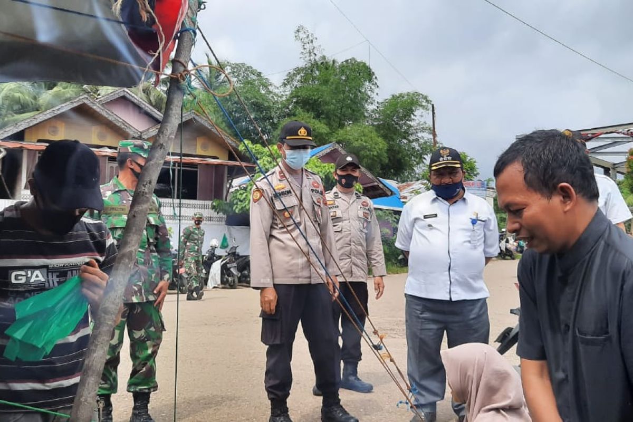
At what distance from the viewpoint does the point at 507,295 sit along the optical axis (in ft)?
37.6

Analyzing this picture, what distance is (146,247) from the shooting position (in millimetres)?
3564

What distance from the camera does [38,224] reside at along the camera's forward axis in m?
1.98

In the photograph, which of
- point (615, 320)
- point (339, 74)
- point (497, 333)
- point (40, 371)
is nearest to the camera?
point (615, 320)

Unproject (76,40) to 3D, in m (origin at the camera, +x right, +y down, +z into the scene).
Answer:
(-0.81, -0.57, 1.90)

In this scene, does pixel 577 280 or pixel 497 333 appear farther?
pixel 497 333

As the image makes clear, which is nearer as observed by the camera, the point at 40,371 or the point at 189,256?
the point at 40,371

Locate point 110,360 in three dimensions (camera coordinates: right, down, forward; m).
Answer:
(-1.22, 0.89, 3.35)

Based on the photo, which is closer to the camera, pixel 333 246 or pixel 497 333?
pixel 333 246

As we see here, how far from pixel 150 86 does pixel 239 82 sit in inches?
734

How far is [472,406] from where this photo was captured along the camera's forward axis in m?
2.46

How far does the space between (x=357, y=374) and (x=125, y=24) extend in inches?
161

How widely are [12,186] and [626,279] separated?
77.2 inches

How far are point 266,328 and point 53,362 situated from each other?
1.57m

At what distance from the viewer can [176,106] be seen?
6.15 feet

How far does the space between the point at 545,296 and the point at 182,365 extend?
14.9ft

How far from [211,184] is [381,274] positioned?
1.76 metres

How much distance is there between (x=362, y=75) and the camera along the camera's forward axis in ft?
81.3

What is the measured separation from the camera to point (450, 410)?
13.6ft

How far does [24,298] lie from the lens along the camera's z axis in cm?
194

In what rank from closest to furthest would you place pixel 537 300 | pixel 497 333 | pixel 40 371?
pixel 537 300 < pixel 40 371 < pixel 497 333

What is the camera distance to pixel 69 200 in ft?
6.24

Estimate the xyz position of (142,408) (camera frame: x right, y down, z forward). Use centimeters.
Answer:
(-108, 122, 352)
